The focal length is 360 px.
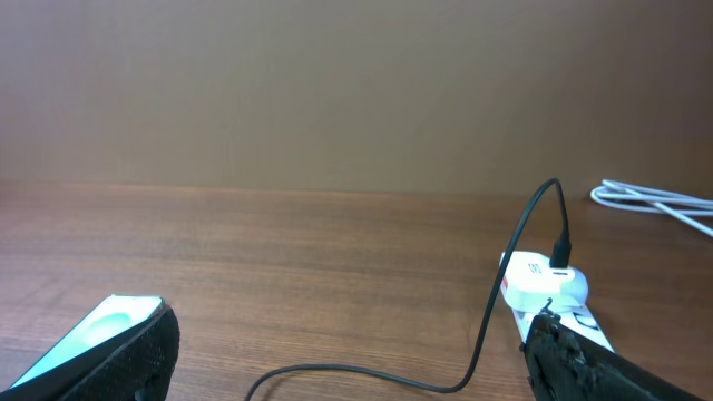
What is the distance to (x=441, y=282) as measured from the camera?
1.355 feet

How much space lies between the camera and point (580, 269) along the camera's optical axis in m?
0.432

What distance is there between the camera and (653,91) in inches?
20.91

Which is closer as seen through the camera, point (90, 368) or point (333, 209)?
point (90, 368)

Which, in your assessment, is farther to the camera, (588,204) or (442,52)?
(588,204)

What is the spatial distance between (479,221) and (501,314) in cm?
20.4

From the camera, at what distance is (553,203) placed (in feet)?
1.951

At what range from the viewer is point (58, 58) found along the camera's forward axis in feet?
2.008

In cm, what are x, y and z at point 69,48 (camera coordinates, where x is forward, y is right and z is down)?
(60.2, -47.6, -25.5)

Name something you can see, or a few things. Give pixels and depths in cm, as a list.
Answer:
- black plug [562, 247]: 32.7 cm

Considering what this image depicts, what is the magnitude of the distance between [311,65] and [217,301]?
1.236ft

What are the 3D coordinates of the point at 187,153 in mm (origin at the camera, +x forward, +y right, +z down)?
(660, -302, -86)

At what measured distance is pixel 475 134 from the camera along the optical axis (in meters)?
0.586

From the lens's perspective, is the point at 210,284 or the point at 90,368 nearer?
the point at 90,368

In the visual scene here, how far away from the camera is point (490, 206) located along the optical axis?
1.922 feet

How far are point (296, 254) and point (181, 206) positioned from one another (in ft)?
0.870

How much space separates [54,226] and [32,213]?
86mm

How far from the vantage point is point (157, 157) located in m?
0.672
